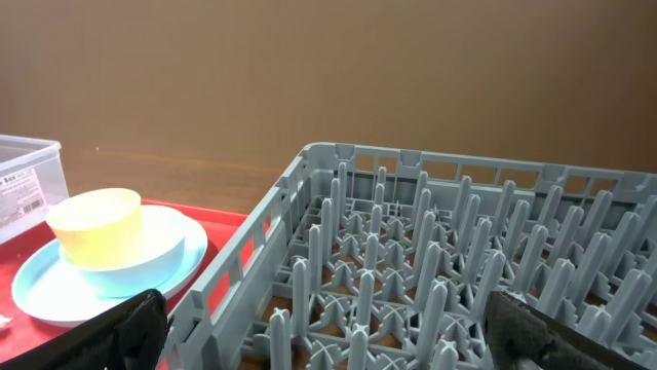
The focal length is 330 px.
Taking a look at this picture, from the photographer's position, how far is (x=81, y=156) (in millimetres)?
689

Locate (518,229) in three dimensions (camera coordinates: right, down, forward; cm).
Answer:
(21.8, 5.2, 37.3)

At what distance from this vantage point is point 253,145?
654 mm

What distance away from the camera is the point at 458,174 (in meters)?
0.468

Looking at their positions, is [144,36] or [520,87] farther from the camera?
[144,36]

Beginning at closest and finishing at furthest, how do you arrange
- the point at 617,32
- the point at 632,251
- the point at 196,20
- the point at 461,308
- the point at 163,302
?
the point at 163,302
the point at 461,308
the point at 632,251
the point at 617,32
the point at 196,20

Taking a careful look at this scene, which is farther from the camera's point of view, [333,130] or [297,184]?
[333,130]

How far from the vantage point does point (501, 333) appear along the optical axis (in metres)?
0.086

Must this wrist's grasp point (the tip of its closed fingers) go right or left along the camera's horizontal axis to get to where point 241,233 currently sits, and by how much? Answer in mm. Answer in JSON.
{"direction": "left", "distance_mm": 68}

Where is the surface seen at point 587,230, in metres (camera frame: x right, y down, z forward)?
(0.322, 0.058, 0.405)

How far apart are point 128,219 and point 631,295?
439mm

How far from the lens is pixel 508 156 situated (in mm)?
577

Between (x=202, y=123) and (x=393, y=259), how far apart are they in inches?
18.52

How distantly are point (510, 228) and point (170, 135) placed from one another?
627 mm

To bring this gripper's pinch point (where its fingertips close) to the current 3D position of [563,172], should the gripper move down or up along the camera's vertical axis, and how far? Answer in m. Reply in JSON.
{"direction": "up", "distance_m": 0.050}

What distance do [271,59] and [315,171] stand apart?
233 millimetres

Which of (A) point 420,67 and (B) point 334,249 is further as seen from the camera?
(A) point 420,67

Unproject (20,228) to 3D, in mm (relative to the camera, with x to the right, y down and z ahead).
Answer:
(-377, 55, 407)

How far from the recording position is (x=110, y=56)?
0.634 meters

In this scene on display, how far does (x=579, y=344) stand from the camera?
2.50 inches

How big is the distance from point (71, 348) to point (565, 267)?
13.58 inches

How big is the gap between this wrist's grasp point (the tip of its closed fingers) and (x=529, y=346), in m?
0.051

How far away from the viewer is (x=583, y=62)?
498 millimetres

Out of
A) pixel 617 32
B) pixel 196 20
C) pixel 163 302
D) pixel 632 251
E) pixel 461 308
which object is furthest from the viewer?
pixel 196 20

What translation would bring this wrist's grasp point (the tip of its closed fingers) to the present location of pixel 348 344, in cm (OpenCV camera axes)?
(1.9, 9.9, 18.2)

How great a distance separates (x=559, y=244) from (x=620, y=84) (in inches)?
12.54

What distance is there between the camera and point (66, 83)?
2.222 feet
